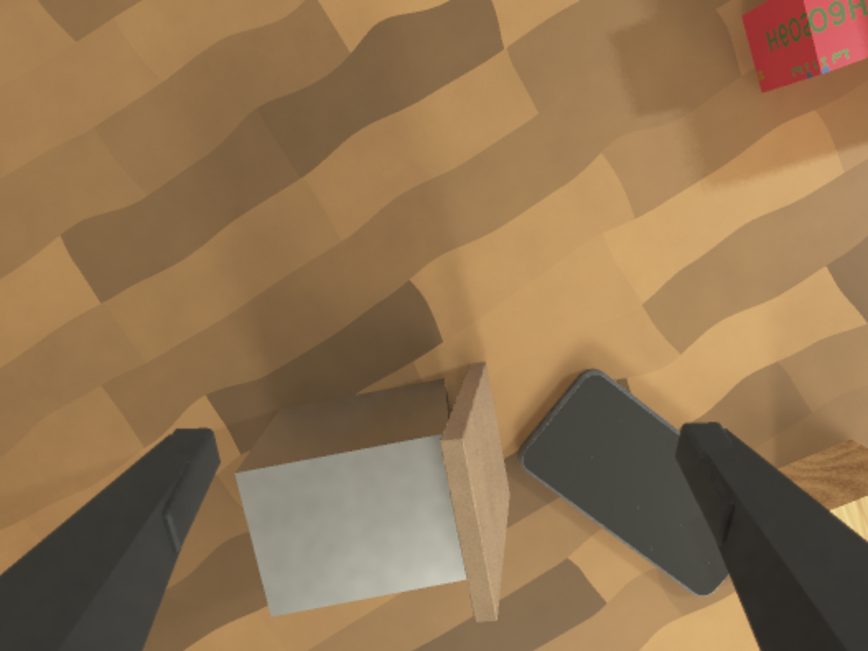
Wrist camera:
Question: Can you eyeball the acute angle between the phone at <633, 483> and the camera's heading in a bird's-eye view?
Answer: 49°

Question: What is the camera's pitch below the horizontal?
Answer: 78°

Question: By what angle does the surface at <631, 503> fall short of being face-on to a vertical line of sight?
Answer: 0°

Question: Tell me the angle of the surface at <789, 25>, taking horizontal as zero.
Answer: 90°

